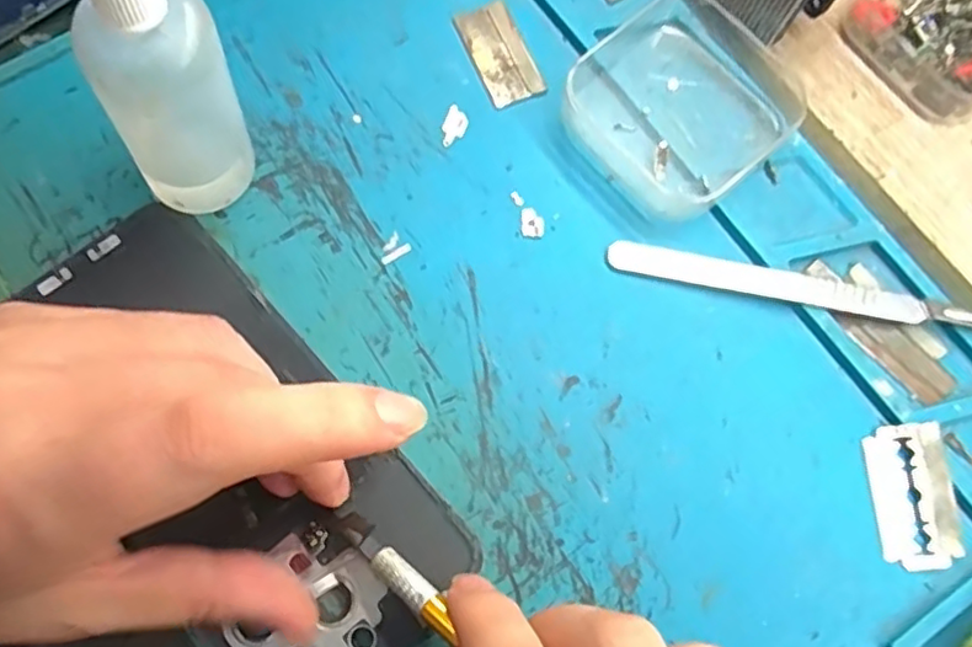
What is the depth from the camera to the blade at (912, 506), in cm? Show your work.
Edges: (898, 425), (928, 572)
True size parallel to the image plane ≈ 4.5 cm
Apparent size = √((928 − 898)² + (572 − 425)²) = 150 px
Focal length ≈ 720 px
Depth = focal length × true size / apparent size = 720 × 4.5 / 150 = 21.6 cm
